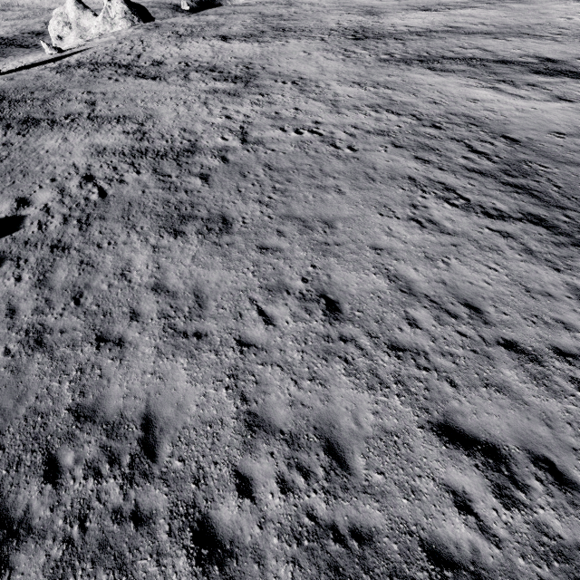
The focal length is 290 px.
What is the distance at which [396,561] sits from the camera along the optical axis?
490 cm

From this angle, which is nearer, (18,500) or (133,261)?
(18,500)

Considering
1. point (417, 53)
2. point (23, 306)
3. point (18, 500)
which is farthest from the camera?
point (417, 53)

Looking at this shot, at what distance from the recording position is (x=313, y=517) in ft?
17.6

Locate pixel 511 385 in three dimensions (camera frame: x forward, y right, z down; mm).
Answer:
(6863, 5244, 2263)

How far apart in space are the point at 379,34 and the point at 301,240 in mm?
43997

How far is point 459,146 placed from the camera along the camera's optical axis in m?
15.6

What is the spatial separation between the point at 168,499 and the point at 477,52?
42931mm

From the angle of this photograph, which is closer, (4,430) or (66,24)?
(4,430)

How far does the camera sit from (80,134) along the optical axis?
63.5 ft

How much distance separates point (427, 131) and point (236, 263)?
14642 millimetres

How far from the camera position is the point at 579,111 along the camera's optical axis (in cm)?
1805

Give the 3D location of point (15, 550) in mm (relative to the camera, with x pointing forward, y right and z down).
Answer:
(5250, -4963, 4717)

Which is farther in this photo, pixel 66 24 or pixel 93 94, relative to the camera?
pixel 66 24

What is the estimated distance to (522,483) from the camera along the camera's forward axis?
5555 millimetres

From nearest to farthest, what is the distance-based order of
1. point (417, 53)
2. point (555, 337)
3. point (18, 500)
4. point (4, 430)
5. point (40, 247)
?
point (18, 500), point (4, 430), point (555, 337), point (40, 247), point (417, 53)

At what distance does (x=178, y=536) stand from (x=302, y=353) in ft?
14.4

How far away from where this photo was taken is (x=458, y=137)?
53.6 ft

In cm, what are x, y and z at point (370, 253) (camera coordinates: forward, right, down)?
(1030, 285, -130)

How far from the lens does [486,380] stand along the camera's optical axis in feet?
22.9

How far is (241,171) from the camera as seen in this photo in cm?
1485

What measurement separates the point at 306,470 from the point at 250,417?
1.65 meters

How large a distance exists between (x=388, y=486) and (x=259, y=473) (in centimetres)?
255
